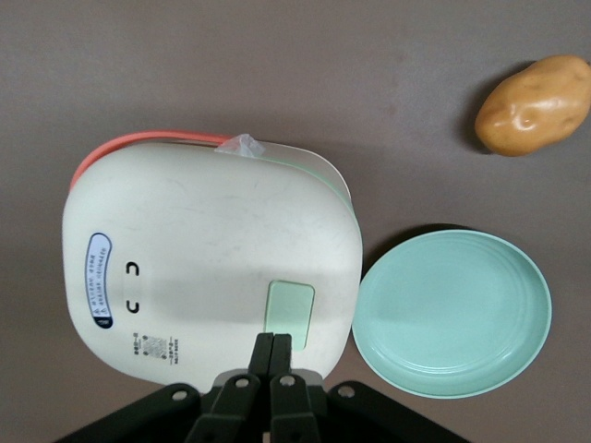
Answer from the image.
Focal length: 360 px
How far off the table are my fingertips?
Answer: I'd estimate 23.2 cm.
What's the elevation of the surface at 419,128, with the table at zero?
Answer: Its height is 0.0 cm.
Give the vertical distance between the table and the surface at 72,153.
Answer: It's 0.0 cm up.
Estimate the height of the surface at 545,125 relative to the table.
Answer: Its height is 5.4 cm.
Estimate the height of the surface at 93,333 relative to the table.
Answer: Its height is 18.6 cm.
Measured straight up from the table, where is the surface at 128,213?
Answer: Its height is 18.7 cm.
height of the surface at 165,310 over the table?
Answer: Its height is 18.8 cm.
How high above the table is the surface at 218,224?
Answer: Its height is 18.7 cm.
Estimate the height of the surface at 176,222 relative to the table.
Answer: It's 18.7 cm up.
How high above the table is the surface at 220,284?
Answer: Its height is 18.9 cm.
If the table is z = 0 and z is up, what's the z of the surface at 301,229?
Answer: Its height is 18.4 cm.
